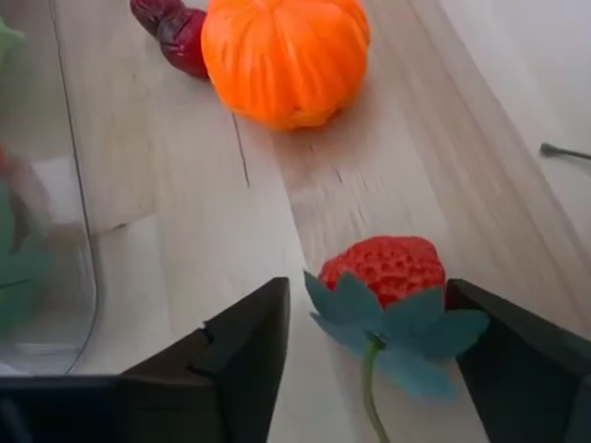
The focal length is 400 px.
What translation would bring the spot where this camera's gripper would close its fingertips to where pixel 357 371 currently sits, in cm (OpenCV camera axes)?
(-0.3, 2.1, 0.1)

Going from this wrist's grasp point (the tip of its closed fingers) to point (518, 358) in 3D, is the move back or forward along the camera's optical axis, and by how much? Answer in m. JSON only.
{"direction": "back", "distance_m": 0.040}

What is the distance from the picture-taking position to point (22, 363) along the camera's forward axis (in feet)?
0.435

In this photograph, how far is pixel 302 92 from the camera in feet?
0.366

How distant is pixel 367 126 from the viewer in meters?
0.132

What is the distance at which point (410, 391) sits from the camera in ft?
0.322

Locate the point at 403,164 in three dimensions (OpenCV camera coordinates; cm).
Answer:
(3.4, -1.8, 12.4)

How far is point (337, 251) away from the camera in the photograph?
0.121 meters

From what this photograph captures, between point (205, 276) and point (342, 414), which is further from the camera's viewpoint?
point (205, 276)

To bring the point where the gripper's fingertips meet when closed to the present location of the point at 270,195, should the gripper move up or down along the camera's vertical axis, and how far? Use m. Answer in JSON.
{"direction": "up", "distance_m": 0.029}

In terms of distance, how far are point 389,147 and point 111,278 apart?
0.101m

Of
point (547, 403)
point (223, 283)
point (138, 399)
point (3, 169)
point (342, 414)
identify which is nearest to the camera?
point (138, 399)

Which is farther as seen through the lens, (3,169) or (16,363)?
(3,169)

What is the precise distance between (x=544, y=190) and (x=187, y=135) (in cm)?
12.0

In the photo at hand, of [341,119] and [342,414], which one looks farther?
[341,119]

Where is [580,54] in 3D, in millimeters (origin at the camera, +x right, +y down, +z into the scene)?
(93, -54, 121)

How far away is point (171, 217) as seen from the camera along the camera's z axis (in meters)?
0.139

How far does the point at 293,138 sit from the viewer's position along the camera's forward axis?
0.450 feet

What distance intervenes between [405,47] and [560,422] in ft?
0.402

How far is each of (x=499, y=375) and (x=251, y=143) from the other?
10.3 centimetres

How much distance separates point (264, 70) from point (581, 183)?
0.097 metres

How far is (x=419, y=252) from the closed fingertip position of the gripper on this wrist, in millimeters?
20

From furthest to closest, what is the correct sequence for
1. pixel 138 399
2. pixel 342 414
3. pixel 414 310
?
pixel 342 414 → pixel 414 310 → pixel 138 399

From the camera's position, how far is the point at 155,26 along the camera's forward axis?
0.498 feet

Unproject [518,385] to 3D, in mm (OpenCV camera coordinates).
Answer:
(41, 30, 68)

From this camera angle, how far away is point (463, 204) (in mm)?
116

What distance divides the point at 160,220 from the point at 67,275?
3.6 centimetres
